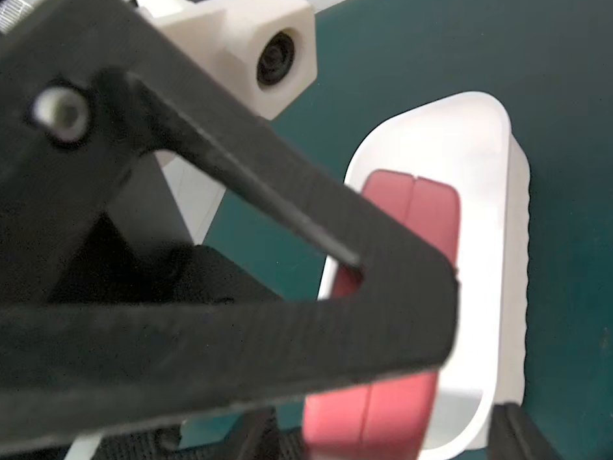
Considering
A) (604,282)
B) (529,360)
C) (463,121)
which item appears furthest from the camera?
(463,121)

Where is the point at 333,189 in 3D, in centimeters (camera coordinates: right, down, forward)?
(0.4, -0.6, 6.4)

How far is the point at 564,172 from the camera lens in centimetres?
31.4

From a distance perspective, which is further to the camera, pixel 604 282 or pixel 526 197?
pixel 526 197

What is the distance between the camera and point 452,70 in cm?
45.4

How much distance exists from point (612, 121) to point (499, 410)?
0.302 m

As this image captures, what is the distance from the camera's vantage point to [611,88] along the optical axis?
307 millimetres

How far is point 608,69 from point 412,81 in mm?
223

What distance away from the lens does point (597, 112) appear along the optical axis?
0.309 metres

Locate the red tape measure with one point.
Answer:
(376,413)

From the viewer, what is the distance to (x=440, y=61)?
0.474 meters

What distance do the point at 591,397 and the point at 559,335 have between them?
0.127 ft

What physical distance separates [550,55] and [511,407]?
0.376m

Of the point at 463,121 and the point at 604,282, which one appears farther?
the point at 463,121

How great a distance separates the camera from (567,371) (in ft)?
0.876

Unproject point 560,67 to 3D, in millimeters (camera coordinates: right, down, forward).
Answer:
(227, -135, 349)

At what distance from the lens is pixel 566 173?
0.312 m

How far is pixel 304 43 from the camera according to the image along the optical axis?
116 mm

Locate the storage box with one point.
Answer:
[490, 221]
